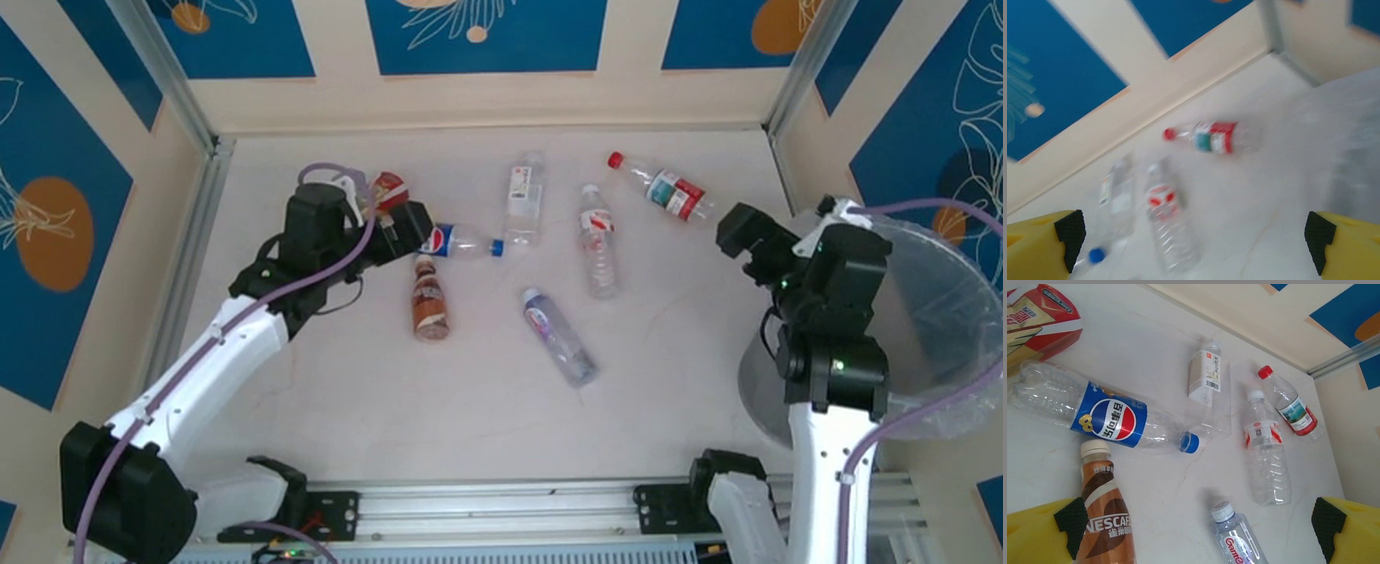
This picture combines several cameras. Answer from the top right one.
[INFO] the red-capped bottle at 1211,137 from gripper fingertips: 38 cm.
